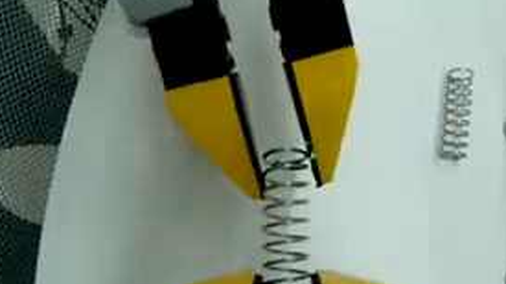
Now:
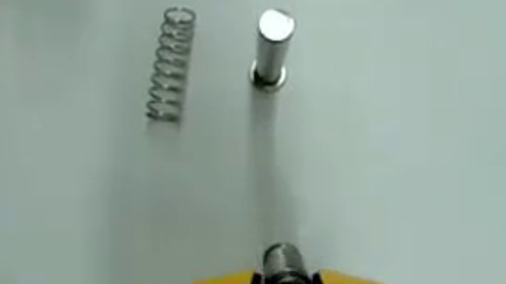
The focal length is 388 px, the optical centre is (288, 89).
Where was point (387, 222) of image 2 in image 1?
out of view
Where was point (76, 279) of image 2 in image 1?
out of view
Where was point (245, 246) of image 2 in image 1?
[496, 261]
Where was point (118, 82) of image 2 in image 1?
[407, 121]
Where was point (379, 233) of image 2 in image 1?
out of view
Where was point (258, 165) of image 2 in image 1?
out of view
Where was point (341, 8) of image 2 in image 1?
out of view
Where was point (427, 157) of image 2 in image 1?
out of view
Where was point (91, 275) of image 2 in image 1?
out of view
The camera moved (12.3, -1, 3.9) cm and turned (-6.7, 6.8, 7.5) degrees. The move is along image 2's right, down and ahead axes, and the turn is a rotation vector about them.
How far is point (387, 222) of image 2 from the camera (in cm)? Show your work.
Match in image 1: out of view, so can't triangulate
Depth by eye ≈ 17.2 cm
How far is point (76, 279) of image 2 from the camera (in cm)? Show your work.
Match in image 1: out of view, so can't triangulate
Depth by eye ≈ 14.9 cm
